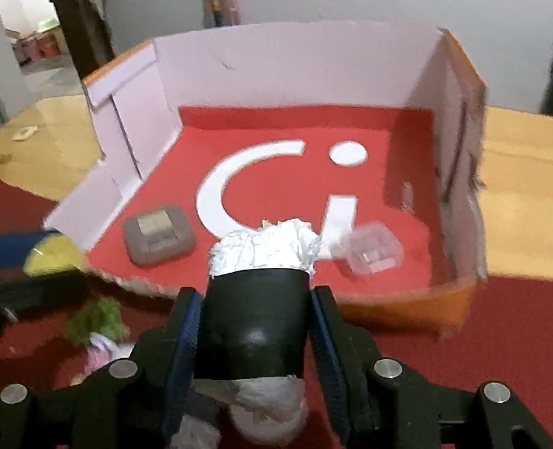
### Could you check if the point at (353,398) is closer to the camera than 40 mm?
No.

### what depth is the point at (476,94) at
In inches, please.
6.4

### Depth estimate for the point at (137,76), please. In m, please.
0.291

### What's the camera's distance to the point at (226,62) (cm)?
30.7

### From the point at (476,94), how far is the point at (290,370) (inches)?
6.2

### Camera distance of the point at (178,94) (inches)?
13.3

